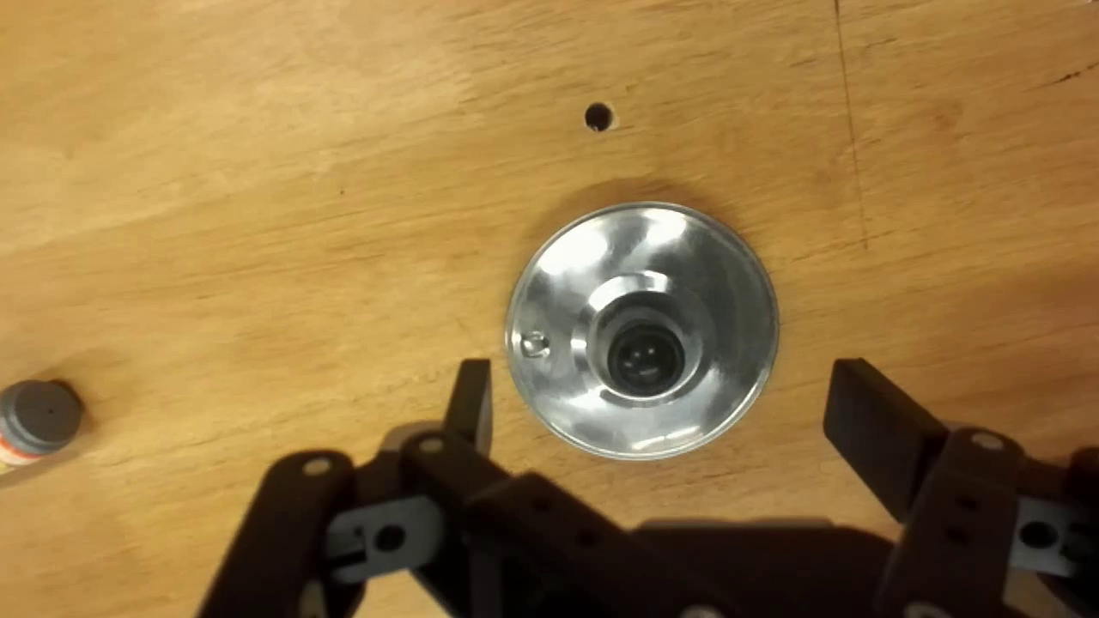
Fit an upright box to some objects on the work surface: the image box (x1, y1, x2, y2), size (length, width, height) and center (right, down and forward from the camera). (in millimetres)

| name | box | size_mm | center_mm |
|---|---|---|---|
| shiny metal pot lid | [505, 202, 778, 459] | [92, 91, 28] | [32, 11, 217] |

